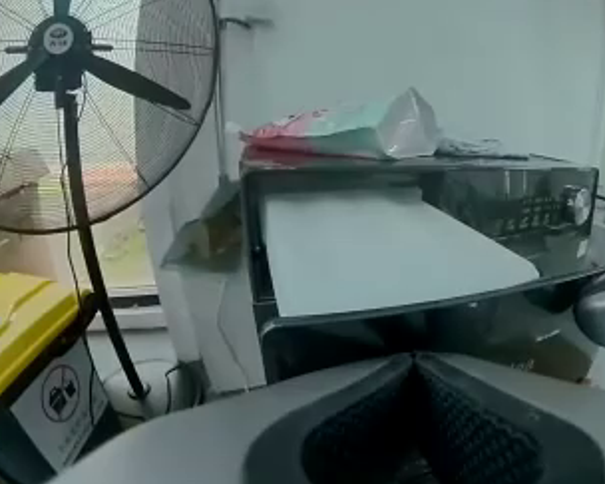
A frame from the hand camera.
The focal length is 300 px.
The segment joining the surface at (450, 367) and the surface at (424, 52) has a length of 114.5 centimeters.
The camera sees the surface at (596, 156) at a depth of 122.6 centimeters.
The distance from the camera to the surface at (450, 367) is 9.0 centimeters.
Of the surface at (267, 343) and the surface at (424, 52), the more remote from the camera is the surface at (424, 52).
In this image, the depth of the surface at (285, 160) is roughly 32.1 centimeters.
The depth of the surface at (321, 168) is 28.7 centimeters.
Seen from the camera, the surface at (440, 160) lies at a depth of 33.3 centimeters.
